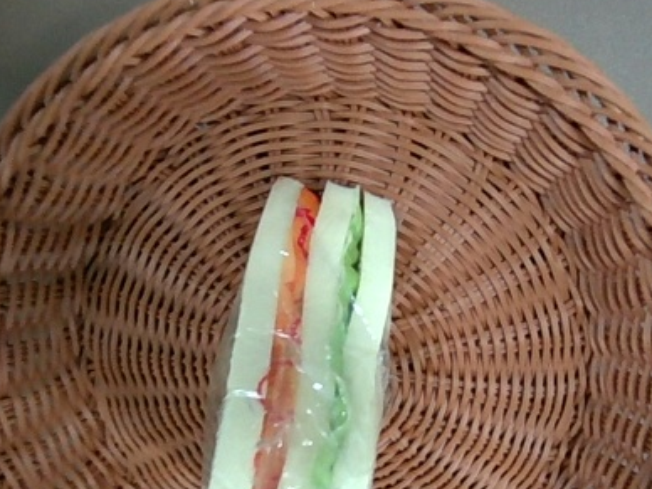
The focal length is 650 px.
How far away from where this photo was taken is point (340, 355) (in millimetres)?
207

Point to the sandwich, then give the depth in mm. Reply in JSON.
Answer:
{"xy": [298, 431], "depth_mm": 192}

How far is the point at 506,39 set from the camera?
0.207 meters

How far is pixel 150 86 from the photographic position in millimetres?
240

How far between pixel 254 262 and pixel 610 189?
122 millimetres

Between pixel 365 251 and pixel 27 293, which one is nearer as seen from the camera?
pixel 365 251

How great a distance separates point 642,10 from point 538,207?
0.084 meters

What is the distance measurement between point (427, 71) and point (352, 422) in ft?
0.402

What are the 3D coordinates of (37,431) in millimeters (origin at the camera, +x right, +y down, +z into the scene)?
(-124, 80, 278)

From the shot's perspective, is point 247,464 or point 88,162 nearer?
point 247,464

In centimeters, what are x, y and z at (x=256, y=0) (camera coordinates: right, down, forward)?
(-2.2, -7.6, 21.4)

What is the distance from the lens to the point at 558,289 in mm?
258

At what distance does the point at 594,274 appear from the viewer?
0.246 m

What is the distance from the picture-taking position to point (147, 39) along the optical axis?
0.221 meters

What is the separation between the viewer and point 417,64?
22.8 cm

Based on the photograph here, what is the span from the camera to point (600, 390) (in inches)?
10.06

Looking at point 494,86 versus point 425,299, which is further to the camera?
point 425,299

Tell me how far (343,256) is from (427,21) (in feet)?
0.260
